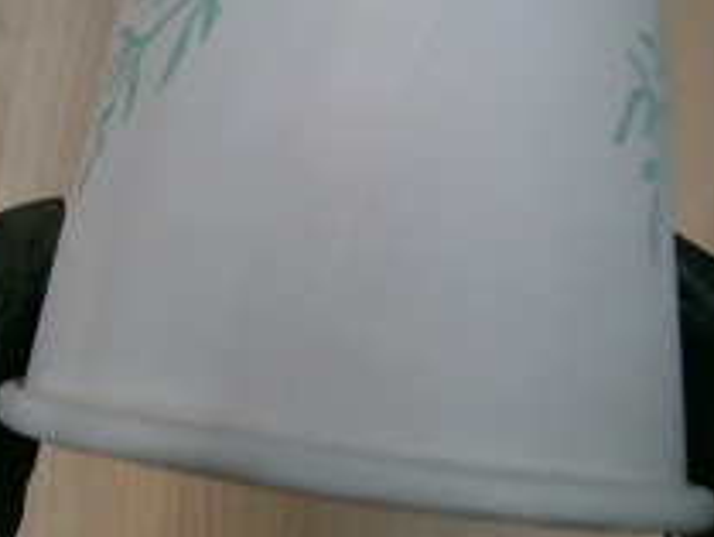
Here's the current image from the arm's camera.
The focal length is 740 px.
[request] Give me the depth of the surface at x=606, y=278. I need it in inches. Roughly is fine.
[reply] Roughly 3 in.
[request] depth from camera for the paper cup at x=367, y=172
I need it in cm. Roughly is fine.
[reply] Roughly 6 cm.
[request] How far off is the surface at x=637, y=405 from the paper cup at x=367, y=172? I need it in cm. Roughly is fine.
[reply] Roughly 3 cm.
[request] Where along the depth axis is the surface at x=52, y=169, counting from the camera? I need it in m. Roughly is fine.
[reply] Roughly 0.18 m.
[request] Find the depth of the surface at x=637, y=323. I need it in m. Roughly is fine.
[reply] Roughly 0.07 m.
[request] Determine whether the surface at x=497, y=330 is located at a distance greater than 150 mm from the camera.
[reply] Nope.
